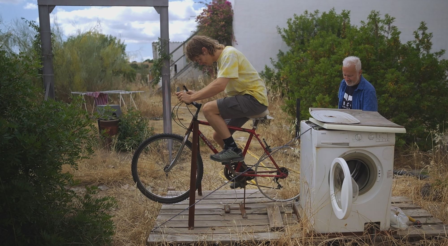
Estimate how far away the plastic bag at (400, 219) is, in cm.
323.4
